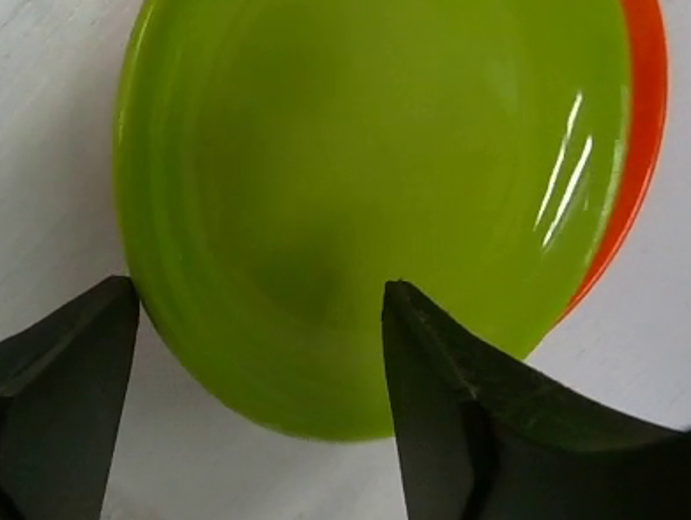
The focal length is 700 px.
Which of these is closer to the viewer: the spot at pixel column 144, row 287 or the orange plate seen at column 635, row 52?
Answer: The spot at pixel column 144, row 287
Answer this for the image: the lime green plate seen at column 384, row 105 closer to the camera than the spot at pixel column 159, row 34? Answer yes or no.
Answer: No
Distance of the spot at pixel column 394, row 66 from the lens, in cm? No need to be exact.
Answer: ~18 centimeters
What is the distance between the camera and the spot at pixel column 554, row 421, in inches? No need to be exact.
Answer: ~3 inches
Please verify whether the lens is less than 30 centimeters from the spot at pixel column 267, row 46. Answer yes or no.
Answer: Yes
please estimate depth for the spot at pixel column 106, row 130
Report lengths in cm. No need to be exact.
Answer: ~17 centimeters
